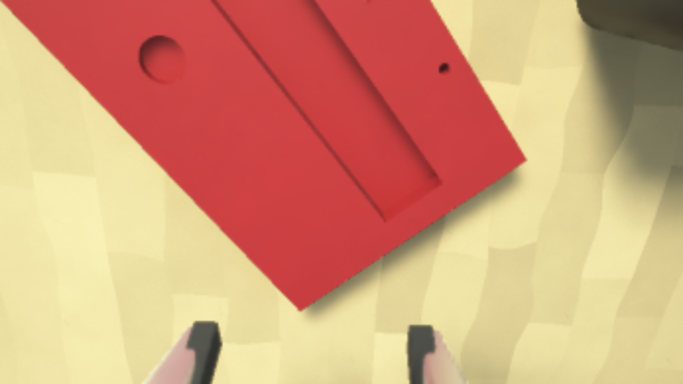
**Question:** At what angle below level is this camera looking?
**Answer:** Approx. 68 deg.

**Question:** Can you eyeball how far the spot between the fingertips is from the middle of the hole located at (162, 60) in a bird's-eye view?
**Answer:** Approx. 7 centimeters.

